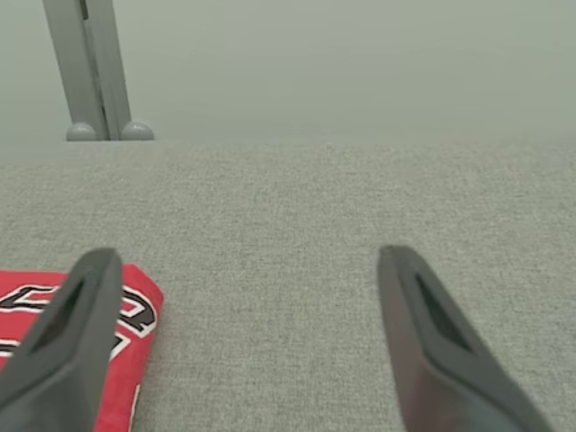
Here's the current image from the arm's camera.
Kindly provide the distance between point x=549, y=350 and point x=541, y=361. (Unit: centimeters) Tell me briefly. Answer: The vector from point x=549, y=350 to point x=541, y=361 has a length of 0.8 cm.
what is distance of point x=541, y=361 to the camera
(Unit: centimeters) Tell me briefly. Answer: From the lens, point x=541, y=361 is about 27.1 cm away.
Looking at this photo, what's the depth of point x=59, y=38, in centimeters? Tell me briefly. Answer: Relative to the camera, point x=59, y=38 sits at a depth of 71.6 cm.
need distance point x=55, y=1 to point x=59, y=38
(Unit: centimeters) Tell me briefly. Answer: A string stretched from point x=55, y=1 to point x=59, y=38 would measure 4.2 cm.
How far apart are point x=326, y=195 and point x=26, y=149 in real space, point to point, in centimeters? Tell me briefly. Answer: The segment joining point x=326, y=195 and point x=26, y=149 has a length of 22.1 cm.
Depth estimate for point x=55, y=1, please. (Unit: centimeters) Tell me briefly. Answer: The distance between the lens and point x=55, y=1 is 69.2 cm.
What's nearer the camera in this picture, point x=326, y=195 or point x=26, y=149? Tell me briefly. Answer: Between point x=326, y=195 and point x=26, y=149, the one more in the foreground is point x=326, y=195.
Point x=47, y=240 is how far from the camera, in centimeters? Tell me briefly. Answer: The distance between the lens and point x=47, y=240 is 33.6 cm.
